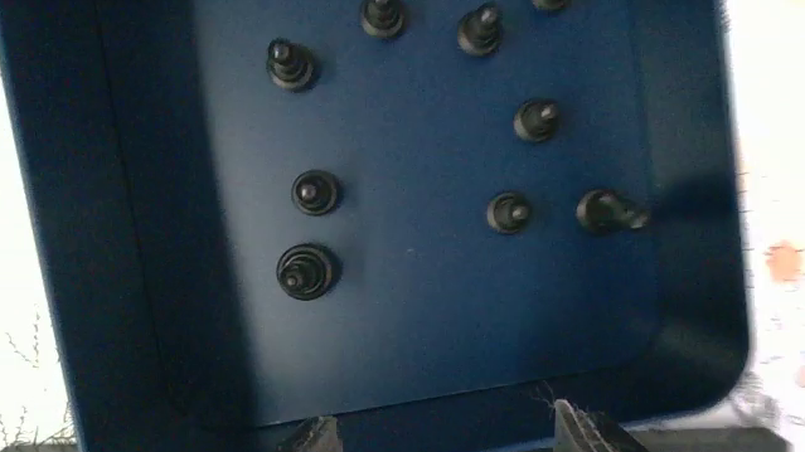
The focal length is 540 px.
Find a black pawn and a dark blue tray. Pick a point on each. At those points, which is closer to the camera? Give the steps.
Black pawn: pixel (481, 23), depth ≈ 17.5 cm
Dark blue tray: pixel (471, 324), depth ≈ 20.0 cm
Comparison: 17.5 < 20.0
Closer: black pawn
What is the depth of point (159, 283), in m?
0.187
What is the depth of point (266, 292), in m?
0.191
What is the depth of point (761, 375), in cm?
21.7
